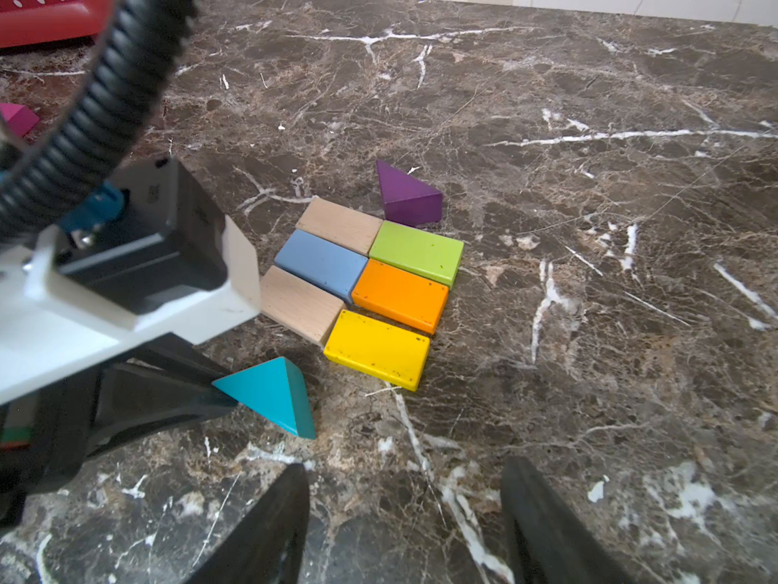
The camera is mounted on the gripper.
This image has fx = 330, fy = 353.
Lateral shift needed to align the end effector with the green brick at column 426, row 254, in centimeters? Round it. right by 1 centimeter
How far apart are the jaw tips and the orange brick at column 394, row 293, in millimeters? roughly 126 millimeters
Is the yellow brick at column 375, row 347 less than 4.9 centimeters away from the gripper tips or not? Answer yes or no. no
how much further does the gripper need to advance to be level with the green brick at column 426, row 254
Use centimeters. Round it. roughly 15 centimeters
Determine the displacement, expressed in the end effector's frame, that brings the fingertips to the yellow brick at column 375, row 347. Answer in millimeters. left by 21 millimeters, down by 29 millimeters and forward by 99 millimeters
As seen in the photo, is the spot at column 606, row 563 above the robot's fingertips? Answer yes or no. no
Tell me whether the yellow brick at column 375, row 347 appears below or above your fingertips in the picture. above
